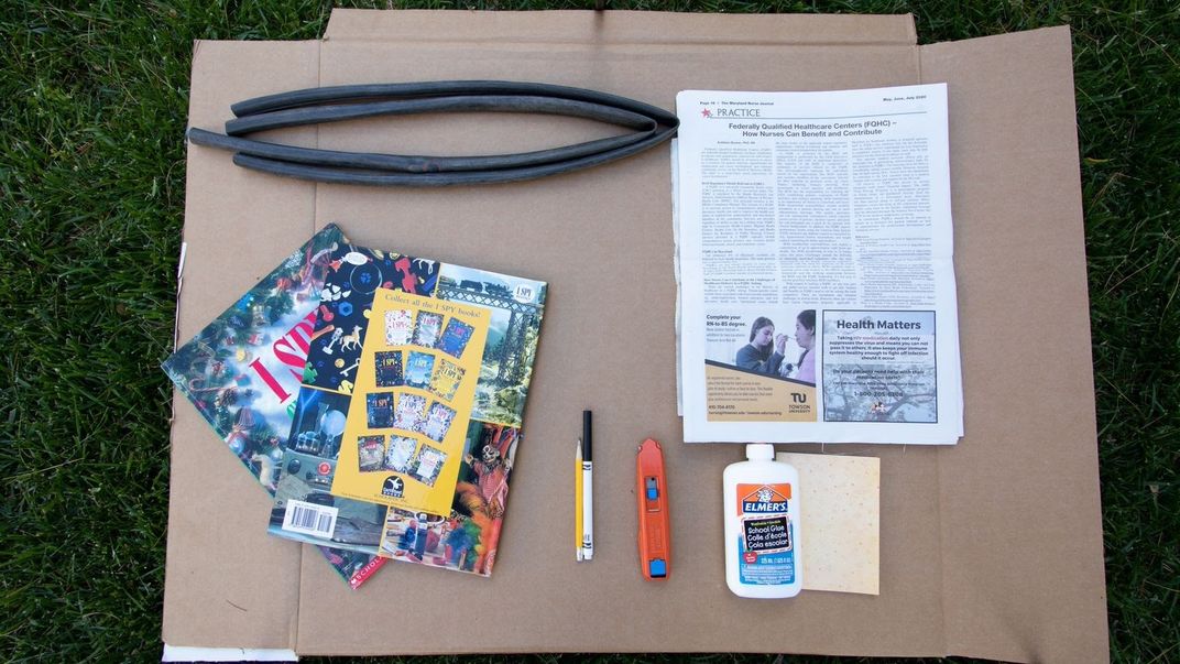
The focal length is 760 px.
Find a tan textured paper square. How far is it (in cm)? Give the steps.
Position in the image: (839, 521)
Endpoints: (831, 454), (849, 592)
Span in pixels = √((849 - 831)² + (592 - 454)²) = 139 px
Physical span ≈ 14.7 cm
Distance = focal length × physical span / span in pixels = 760 × 14.7 / 139 = 80.4 cm
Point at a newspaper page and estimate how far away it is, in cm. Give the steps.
Position in the image: (816, 269)
Endpoints: (801, 95), (833, 442)
Span in pixels = √((833 - 801)² + (442 - 95)²) = 348 px
Physical span ≈ 37.8 cm
Distance = focal length × physical span / span in pixels = 760 × 37.8 / 348 = 82.6 cm
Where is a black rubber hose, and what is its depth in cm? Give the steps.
Position in the image: (433, 101)
Endpoints: (189, 137), (677, 123)
Span in pixels = √((677 - 189)² + (137 - 123)²) = 488 px
Physical span ≈ 52.9 cm
Distance = focal length × physical span / span in pixels = 760 × 52.9 / 488 = 82.4 cm
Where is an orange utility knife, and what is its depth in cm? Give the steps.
Position in the image: (653, 513)
Endpoints: (648, 438), (657, 580)
Span in pixels = √((657 - 648)² + (580 - 438)²) = 142 px
Physical span ≈ 14.7 cm
Distance = focal length × physical span / span in pixels = 760 × 14.7 / 142 = 78.7 cm
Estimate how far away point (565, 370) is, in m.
0.81
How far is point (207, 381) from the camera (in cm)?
80.8
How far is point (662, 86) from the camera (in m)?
0.84
